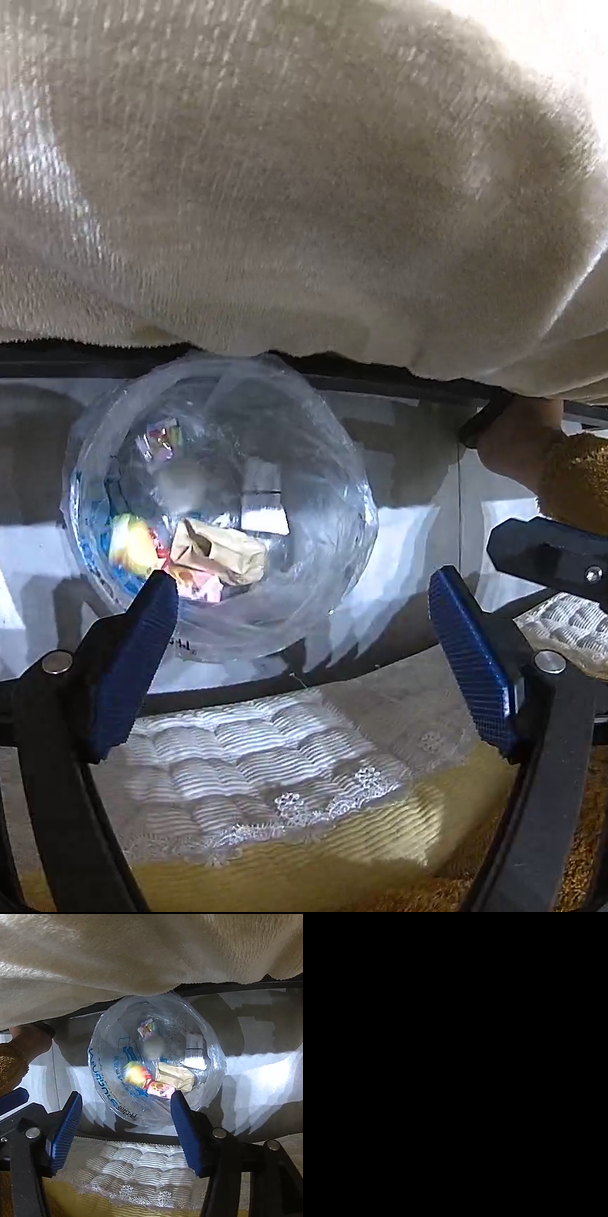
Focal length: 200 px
Operator: dist the white crumpled wad at (154, 1047) to point (133, 1147)?
Robot: It's about 0.234 metres.
Operator: Pick the farther one: point (35, 976) or the white crumpled wad at (154, 1047).
Robot: The white crumpled wad at (154, 1047) is more distant.
Operator: Compute the norm of the vector from point (35, 976) to point (3, 1083).
Robot: It comes to 0.372 metres.
